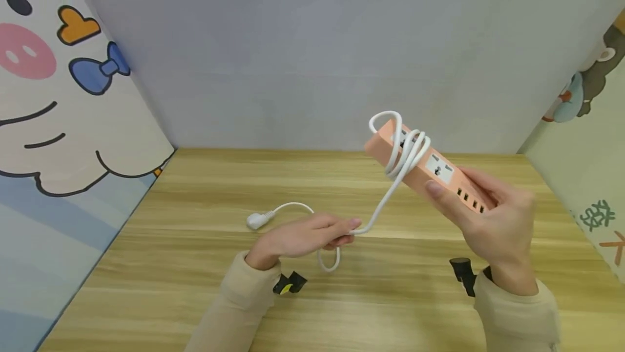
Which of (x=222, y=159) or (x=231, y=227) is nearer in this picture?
(x=231, y=227)

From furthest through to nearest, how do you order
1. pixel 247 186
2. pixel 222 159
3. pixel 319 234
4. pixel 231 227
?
pixel 222 159 > pixel 247 186 > pixel 231 227 > pixel 319 234

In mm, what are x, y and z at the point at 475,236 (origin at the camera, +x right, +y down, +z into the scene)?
(154, 64, 242)

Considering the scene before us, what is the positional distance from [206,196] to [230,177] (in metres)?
0.080

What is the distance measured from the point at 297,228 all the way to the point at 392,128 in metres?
0.178

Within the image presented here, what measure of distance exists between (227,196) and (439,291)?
0.505 meters

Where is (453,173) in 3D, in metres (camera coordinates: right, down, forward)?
(0.153, -0.004, 0.279)

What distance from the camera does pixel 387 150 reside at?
26.4cm

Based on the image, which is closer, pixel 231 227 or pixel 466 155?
pixel 231 227

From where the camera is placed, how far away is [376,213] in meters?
0.283

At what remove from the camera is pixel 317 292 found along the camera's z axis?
459mm

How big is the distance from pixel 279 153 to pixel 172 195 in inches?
11.74

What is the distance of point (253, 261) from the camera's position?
317 mm

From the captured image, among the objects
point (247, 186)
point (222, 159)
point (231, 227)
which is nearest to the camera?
point (231, 227)

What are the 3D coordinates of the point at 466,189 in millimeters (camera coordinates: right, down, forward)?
(163, 15, 272)

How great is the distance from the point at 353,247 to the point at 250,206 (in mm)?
262

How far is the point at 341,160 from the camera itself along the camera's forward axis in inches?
27.63

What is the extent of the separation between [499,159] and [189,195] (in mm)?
808

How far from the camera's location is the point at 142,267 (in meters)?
0.491

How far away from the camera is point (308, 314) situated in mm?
428

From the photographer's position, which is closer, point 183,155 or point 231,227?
point 231,227

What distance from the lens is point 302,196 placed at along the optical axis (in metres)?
0.607

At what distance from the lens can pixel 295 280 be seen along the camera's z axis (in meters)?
0.375
